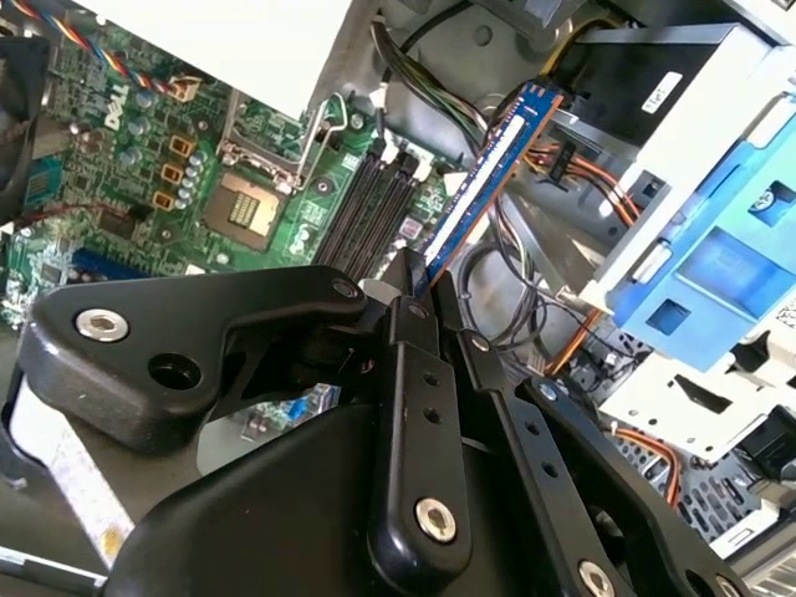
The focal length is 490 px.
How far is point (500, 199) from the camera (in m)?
0.279
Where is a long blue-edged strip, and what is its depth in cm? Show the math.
Position in the image: (537, 102)
Endpoints: (428, 266), (546, 89)
Span in the image = sqrt((546 - 428)^2 + (266 - 89)^2) = 213 px
True span: about 6.0 cm
Depth = focal length * true span / span in the image = 490 * 6.0 / 213 = 13.8 cm
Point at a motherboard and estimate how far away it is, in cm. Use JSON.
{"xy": [194, 179], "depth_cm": 29.4}
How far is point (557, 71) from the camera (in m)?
0.249
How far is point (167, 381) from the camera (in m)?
0.069
